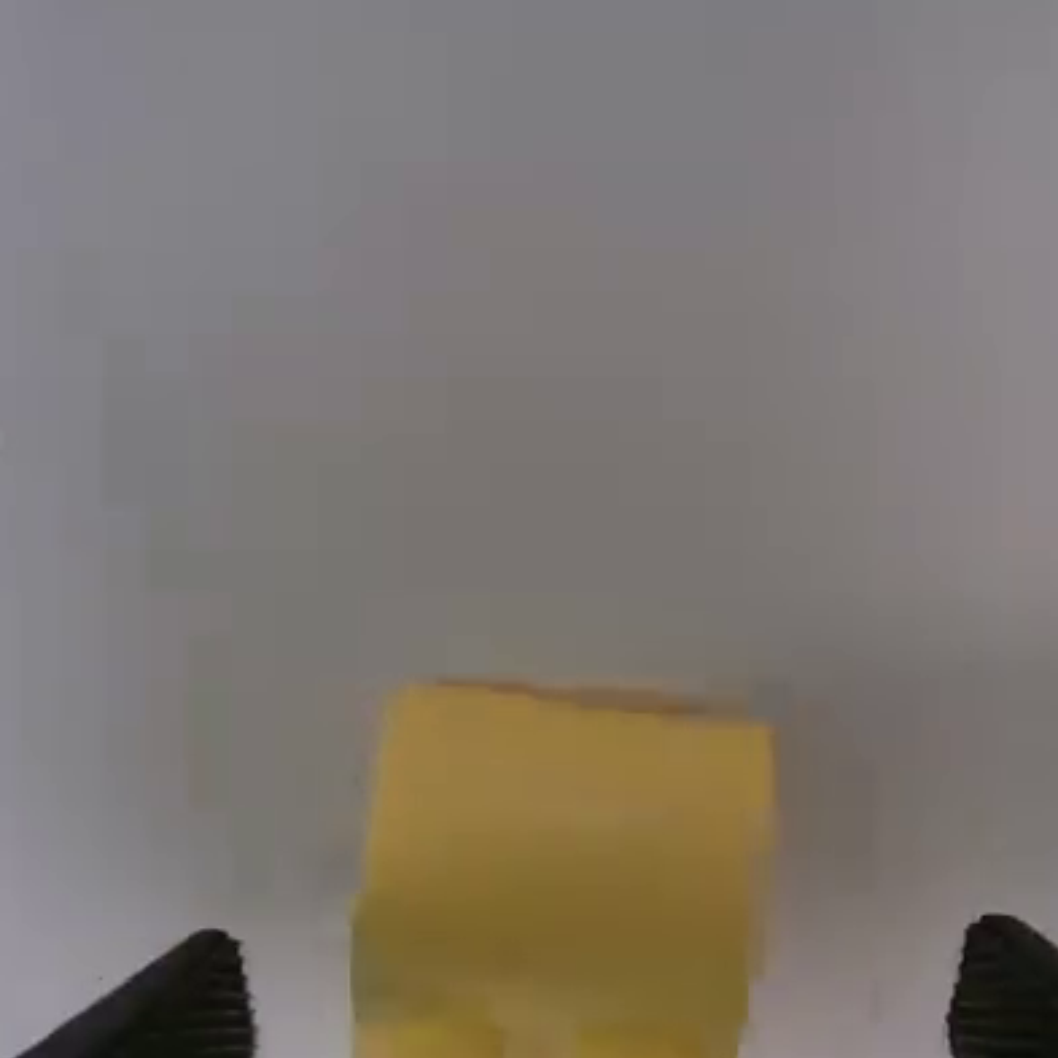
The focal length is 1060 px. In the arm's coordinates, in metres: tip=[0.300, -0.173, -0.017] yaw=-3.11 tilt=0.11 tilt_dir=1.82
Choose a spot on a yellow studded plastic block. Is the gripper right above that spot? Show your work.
Yellow studded plastic block: pixel (561, 876)
Going straight down, the gripper lands at: (604, 984)
Offset right in the picture ≈ -0.003 m
Offset up in the picture ≈ 0.018 m
Picture right, in the arm's axes = (cos(yaw), sin(yaw)) = (cos(-3.11), sin(-3.11)) = (-1.000, -0.032)
Picture up, in the arm's axes = (-sin(yaw), cos(yaw)) = (0.032, -1.000)
Move = offset right × picture right + offset up × picture up = -0.003 × (-1.000, -0.032) + 0.018 × (0.032, -1.000) = (0.004, -0.018) m
Goal = tip + move = (0.300, -0.173) + (0.004, -0.018) = (0.304, -0.191) m
Length of the move = √(0.004² + (-0.018)²) = 0.018 m
Lined up (within 0.02 m)? 0.018 < 0.02, so yes
